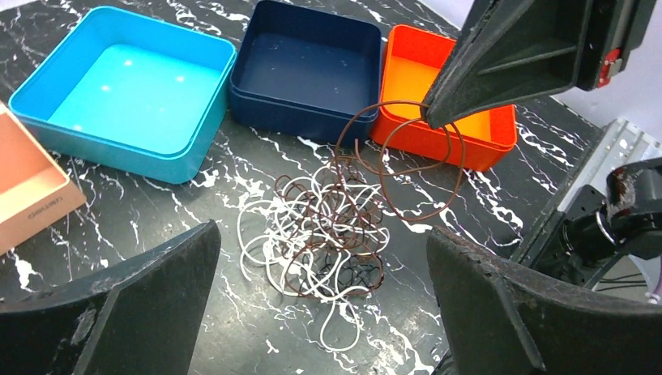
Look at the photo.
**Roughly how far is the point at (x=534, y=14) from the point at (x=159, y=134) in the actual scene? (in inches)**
15.5 in

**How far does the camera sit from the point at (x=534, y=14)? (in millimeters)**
176 mm

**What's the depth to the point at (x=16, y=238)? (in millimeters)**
325 mm

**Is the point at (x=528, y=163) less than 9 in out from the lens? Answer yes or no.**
no

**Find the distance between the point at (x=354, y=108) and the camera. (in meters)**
0.498 m

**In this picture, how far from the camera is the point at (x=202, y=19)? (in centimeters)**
53.0 cm

